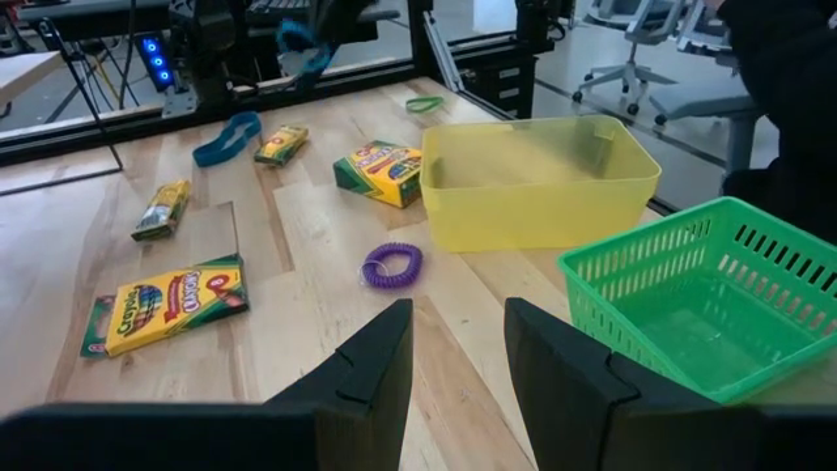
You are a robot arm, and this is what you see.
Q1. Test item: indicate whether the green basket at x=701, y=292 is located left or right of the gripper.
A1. Right

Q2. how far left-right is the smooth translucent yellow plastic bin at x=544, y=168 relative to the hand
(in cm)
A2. 11.6cm to the right

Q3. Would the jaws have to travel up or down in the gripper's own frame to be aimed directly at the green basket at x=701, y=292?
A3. Down

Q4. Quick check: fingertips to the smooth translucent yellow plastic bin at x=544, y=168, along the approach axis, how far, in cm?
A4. About 34.5cm

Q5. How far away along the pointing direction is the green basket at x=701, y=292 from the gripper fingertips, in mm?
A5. About 181mm

